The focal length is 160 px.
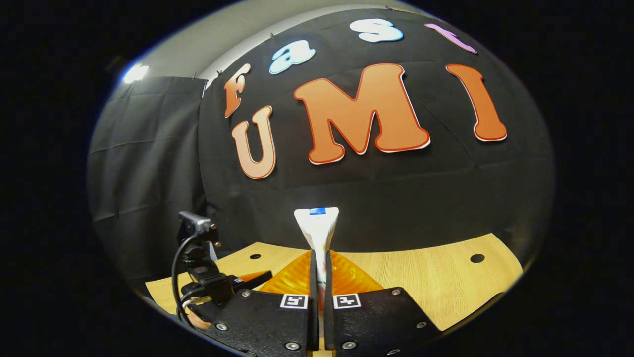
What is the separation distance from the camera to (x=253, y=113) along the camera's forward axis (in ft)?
1.917

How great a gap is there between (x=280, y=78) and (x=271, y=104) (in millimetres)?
134

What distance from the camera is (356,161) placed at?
43.8 centimetres

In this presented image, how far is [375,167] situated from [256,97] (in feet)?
1.935

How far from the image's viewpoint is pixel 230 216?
761 millimetres

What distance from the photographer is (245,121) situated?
617 mm

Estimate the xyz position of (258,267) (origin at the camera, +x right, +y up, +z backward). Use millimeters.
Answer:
(-237, -372, -511)

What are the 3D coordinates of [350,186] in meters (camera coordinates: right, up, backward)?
(0.094, -0.010, -0.468)

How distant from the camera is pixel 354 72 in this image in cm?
35.8

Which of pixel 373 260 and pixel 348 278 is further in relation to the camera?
pixel 373 260

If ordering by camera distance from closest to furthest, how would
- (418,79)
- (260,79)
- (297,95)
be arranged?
(418,79), (297,95), (260,79)

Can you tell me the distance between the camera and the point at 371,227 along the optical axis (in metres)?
0.477

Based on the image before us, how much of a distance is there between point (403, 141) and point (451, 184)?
7.75 inches

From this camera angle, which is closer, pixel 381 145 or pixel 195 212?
pixel 381 145

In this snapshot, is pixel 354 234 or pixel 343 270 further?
pixel 354 234

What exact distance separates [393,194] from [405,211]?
74 mm

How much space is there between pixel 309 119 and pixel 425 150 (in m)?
0.355

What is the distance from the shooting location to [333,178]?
48.8 cm

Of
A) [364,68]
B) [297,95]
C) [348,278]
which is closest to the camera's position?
[348,278]

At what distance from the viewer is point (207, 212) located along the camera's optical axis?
0.794m

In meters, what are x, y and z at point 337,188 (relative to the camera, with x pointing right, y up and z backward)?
(0.056, -0.017, -0.490)

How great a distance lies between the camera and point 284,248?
0.670 metres

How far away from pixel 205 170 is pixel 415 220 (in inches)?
41.13
